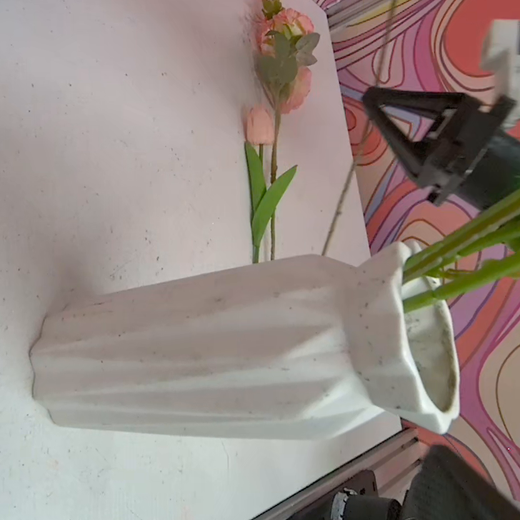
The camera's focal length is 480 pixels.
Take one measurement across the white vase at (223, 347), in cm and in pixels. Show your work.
True size ≈ 23.9 cm
Edges: (32, 358), (452, 336)
Size in pixels = √((452 - 32)² + (358 - 336)²) = 421 px
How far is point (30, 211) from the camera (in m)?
0.338
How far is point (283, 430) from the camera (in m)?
0.211
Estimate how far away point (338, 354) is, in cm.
18.7
